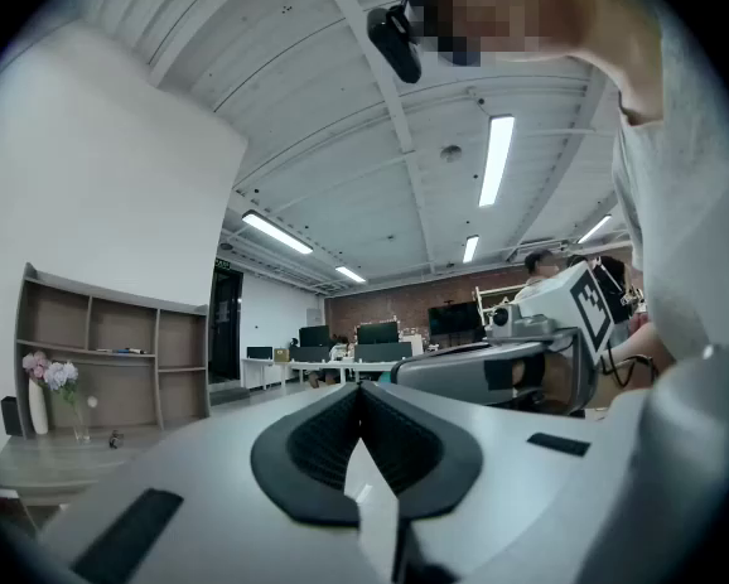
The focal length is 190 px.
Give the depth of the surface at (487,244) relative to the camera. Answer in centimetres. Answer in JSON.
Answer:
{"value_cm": 385.1}
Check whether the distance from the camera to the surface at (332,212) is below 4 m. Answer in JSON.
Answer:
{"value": true}
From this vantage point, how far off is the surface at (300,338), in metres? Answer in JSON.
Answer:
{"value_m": 3.163}
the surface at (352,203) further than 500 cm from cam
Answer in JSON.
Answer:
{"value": false}
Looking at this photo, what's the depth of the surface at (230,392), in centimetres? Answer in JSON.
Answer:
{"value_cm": 279.5}
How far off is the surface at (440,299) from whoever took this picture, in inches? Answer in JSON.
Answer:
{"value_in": 186.5}
